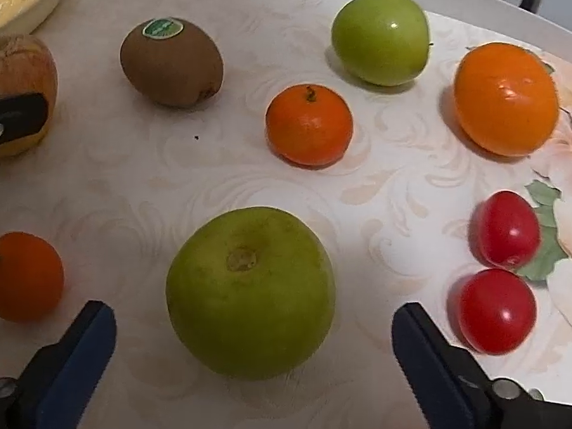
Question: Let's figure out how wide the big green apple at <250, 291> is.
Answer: 0.049 meters

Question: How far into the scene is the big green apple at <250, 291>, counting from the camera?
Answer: 0.095 meters

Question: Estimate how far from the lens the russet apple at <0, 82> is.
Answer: 0.145 meters

